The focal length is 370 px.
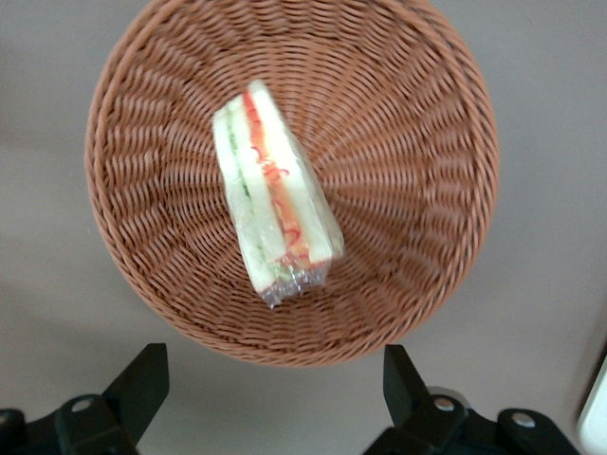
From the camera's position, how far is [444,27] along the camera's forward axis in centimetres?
22.8

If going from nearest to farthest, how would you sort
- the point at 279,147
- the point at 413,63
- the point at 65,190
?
the point at 279,147 < the point at 413,63 < the point at 65,190

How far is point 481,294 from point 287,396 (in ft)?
0.69

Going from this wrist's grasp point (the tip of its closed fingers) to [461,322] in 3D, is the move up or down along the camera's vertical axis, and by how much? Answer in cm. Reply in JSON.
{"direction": "down", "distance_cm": 3.1}

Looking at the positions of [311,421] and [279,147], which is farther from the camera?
[311,421]

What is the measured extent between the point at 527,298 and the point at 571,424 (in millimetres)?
147

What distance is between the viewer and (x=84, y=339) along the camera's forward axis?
0.36 m

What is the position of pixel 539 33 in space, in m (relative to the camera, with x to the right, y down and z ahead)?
(0.174, -0.149, 0.273)

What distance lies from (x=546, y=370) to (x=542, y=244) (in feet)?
0.42

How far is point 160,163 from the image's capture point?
30.5cm

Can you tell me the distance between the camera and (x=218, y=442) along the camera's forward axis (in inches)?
15.35

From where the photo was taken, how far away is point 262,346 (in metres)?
0.30

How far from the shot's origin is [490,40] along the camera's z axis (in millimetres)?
276

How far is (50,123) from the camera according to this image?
31.0 centimetres

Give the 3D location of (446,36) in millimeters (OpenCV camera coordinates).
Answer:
(88, -123, 229)

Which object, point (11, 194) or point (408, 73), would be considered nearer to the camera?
point (408, 73)

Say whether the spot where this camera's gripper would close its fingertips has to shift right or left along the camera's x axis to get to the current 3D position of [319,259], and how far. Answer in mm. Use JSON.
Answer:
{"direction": "right", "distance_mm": 19}

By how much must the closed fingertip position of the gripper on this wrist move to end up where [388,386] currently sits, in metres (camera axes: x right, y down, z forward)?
(0.043, 0.005, -0.027)

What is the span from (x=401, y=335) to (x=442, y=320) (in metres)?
0.08

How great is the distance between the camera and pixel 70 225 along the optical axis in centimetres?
33.4

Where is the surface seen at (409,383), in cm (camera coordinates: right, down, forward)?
(3.3, 4.8, 11.6)

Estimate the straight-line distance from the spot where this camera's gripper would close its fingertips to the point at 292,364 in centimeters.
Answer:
14.5

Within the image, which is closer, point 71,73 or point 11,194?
point 71,73

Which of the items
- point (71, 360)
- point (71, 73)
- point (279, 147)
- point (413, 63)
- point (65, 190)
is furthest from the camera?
point (71, 360)

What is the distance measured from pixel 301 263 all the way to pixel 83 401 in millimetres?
116

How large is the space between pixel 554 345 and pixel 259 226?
308mm

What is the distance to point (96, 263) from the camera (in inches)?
13.48
